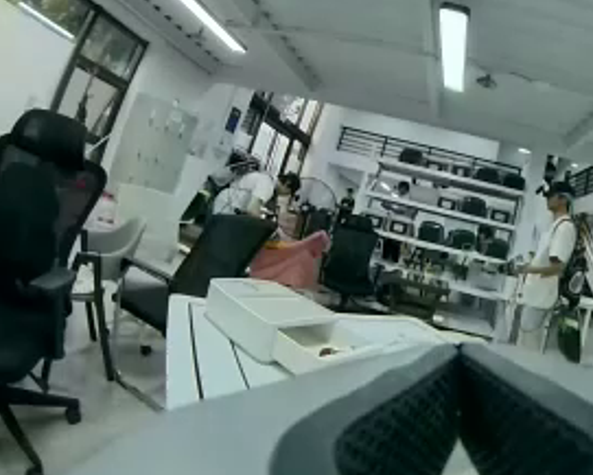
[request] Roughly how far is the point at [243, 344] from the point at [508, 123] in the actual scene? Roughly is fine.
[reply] 4.2 metres or so.
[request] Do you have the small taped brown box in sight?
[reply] No
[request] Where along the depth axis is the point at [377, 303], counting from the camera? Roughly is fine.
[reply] It's 3.8 metres away.
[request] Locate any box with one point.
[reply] [278, 325]
